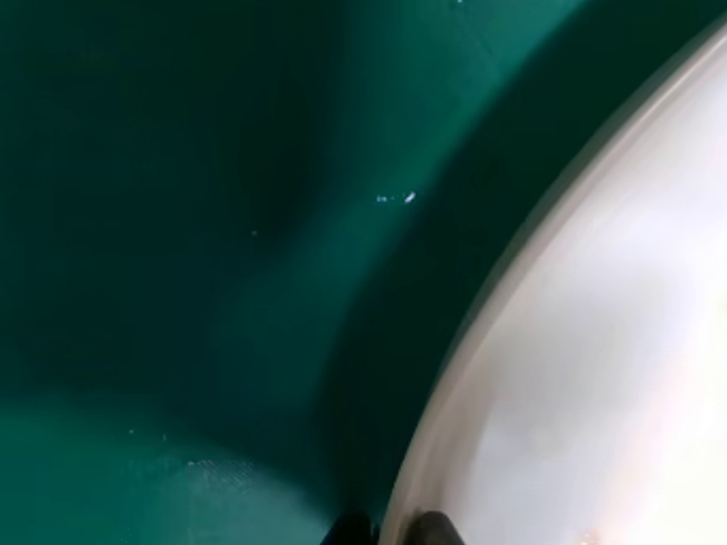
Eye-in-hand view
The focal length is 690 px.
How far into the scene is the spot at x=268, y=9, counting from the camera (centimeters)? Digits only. 7.1
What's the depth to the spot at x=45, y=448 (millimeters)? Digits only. 88
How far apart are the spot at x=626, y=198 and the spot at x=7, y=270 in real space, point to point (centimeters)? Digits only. 7.3
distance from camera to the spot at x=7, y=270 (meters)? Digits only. 0.079
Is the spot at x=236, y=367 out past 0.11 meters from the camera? no
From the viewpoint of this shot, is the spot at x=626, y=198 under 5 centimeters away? no
